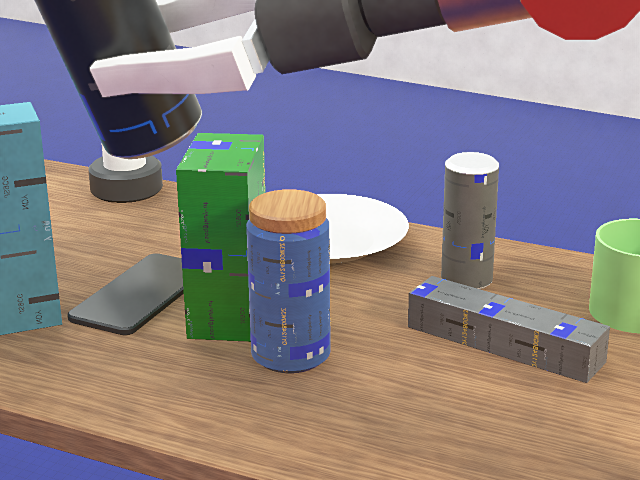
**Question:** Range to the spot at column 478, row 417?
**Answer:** 1020 millimetres

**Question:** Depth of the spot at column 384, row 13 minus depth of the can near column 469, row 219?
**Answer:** -534 millimetres

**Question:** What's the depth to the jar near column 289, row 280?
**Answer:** 1043 millimetres

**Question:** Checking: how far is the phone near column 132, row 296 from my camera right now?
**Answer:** 1210 millimetres

